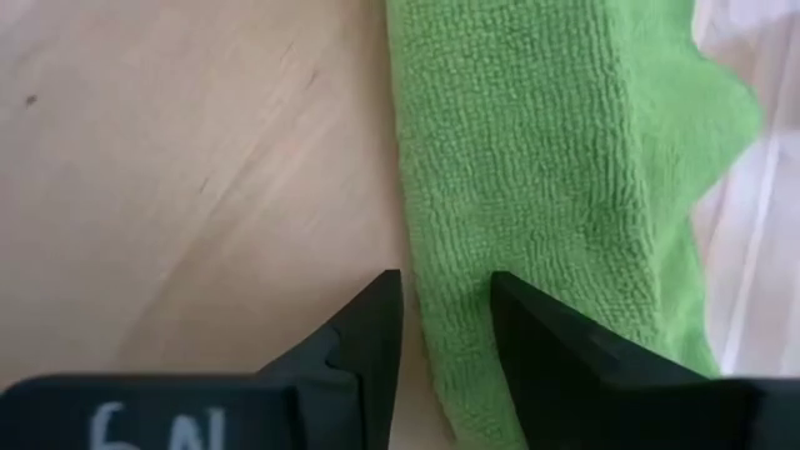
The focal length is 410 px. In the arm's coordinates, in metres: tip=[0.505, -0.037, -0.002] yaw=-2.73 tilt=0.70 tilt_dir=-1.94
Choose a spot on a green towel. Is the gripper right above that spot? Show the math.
Green towel: pixel (576, 125)
Going straight down, the gripper lands at: (440, 295)
Gap right in the image ≈ 0.026 m
Gap up in the image ≈ 0.044 m
Image right, in the arm's axes = (cos(yaw), sin(yaw)) = (cos(-2.73), sin(-2.73)) = (-0.916, -0.400)
Image up, in the arm's axes = (-sin(yaw), cos(yaw)) = (0.400, -0.916)
Move = gap right × image right + gap up × image up = 0.026 × (-0.916, -0.400) + 0.044 × (0.400, -0.916) = (-0.006, -0.051) m
New position = tip + move = (0.505, -0.037) + (-0.006, -0.051) = (0.499, -0.088) m
Length of the move = √((-0.006)² + (-0.051)²) = 0.051 m
Lined up (within 0.02 m)? 0.051 ≥ 0.02, so no
